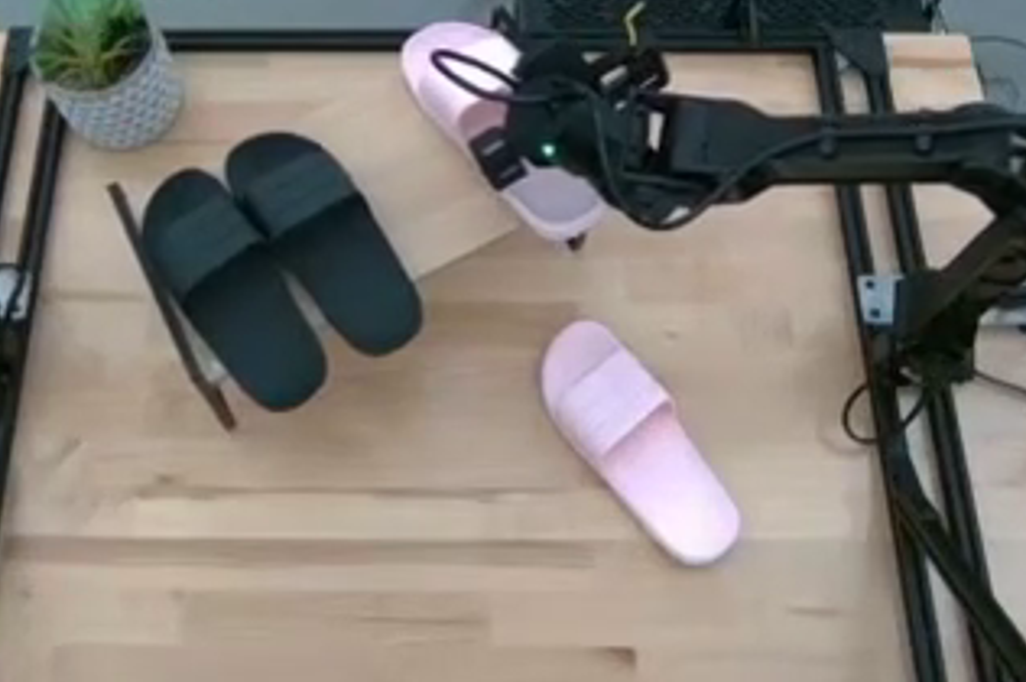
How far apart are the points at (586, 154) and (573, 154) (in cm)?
1.0
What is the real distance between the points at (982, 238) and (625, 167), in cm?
29.8
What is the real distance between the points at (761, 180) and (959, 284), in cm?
23.1
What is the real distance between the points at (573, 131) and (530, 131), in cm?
3.1
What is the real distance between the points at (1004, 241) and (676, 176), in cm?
25.1
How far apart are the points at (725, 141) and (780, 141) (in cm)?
3.7
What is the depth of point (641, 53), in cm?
87.0
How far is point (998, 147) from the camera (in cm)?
65.8
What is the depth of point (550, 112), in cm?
75.3
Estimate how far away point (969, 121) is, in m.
0.670
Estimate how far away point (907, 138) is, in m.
0.684
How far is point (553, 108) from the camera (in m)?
0.752
